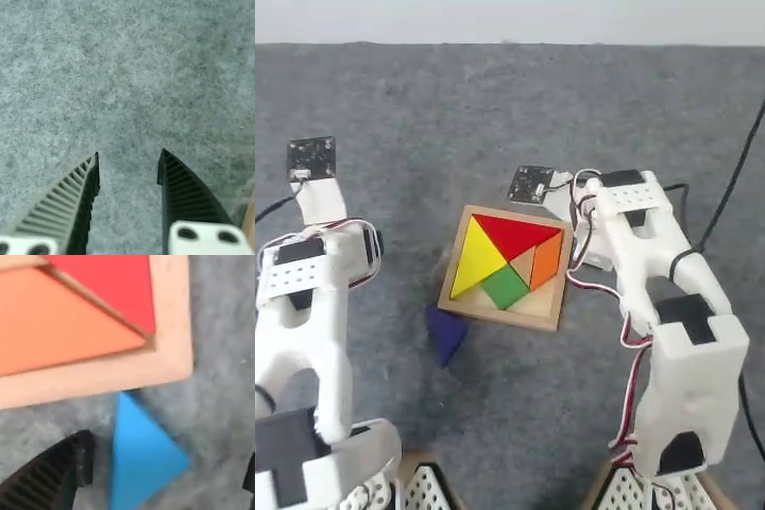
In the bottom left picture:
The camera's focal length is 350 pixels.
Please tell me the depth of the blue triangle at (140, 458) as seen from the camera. 11 cm
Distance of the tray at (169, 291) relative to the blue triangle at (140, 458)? 5 cm
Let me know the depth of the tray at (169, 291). 9 cm
